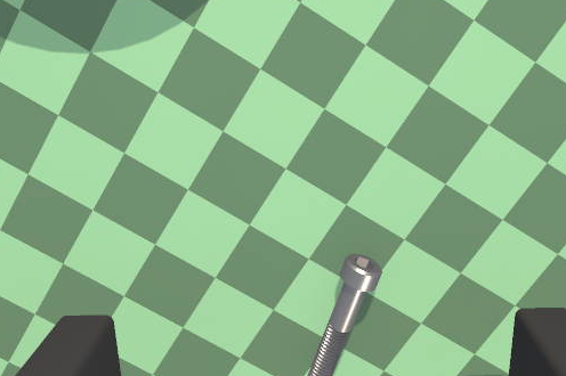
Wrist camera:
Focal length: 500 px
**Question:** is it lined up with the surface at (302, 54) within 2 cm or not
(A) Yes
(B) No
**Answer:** (B)

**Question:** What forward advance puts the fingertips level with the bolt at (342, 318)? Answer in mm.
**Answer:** 10 mm

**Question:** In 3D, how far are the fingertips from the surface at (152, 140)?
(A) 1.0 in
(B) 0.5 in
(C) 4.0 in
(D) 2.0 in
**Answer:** (D)

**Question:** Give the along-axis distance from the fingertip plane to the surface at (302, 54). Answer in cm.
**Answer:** 1.7 cm

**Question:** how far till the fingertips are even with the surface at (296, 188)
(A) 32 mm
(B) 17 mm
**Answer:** (B)

